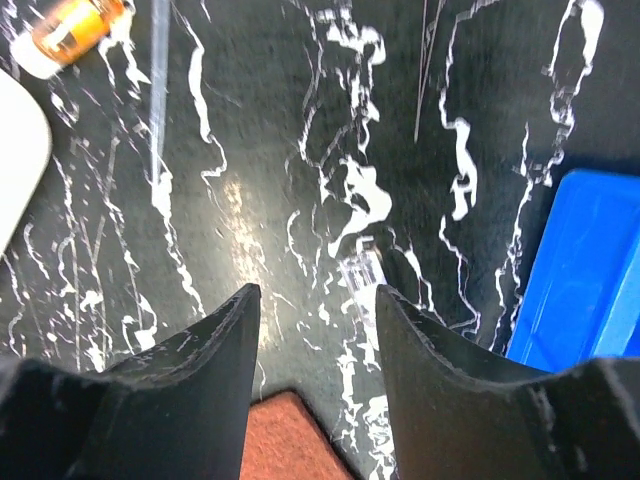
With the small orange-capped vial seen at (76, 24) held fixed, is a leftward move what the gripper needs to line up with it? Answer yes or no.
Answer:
yes
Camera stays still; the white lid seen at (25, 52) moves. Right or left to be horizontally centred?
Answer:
right
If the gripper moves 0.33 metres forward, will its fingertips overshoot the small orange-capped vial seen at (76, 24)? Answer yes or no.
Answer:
yes
